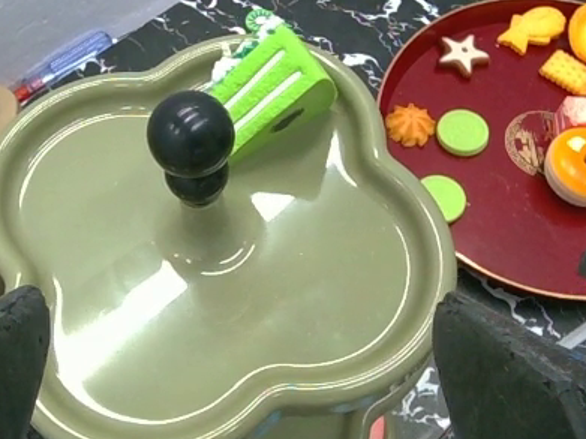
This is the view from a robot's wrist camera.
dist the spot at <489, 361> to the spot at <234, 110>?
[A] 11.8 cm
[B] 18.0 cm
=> B
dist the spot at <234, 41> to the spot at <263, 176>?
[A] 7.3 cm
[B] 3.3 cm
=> A
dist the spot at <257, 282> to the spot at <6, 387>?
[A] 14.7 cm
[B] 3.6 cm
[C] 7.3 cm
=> A
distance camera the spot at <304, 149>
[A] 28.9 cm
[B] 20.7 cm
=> A
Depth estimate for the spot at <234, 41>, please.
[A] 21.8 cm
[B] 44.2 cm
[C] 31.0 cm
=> C
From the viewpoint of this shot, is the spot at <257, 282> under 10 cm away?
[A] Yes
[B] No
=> B
